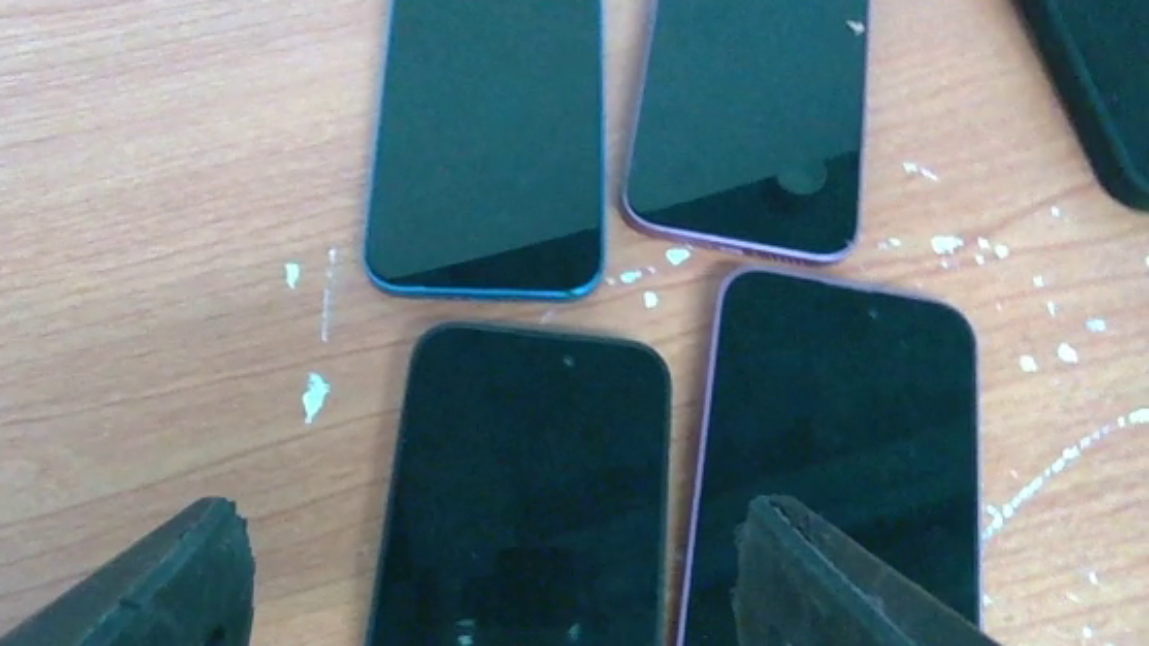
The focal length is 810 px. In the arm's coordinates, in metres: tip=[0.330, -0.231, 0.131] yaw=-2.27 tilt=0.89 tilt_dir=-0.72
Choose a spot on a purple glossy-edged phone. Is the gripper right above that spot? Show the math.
Purple glossy-edged phone: pixel (747, 137)
Going straight down, the gripper lands at: (487, 599)
Gap right in the image ≈ 0.081 m
Gap up in the image ≈ 0.131 m
Image right, in the arm's axes = (cos(yaw), sin(yaw)) = (cos(-2.27), sin(-2.27)) = (-0.644, -0.765)
Image up, in the arm's axes = (-sin(yaw), cos(yaw)) = (0.765, -0.644)
Move = gap right · image right + gap up · image up = 0.081 · (-0.644, -0.765) + 0.131 · (0.765, -0.644) = (0.048, -0.146) m
Target = tip + move = (0.330, -0.231) + (0.048, -0.146) = (0.378, -0.377) m
Distance to move = √(0.048² + (-0.146)²) = 0.154 m
Lined up (within 0.02 m)? 0.154 ≥ 0.02, so no
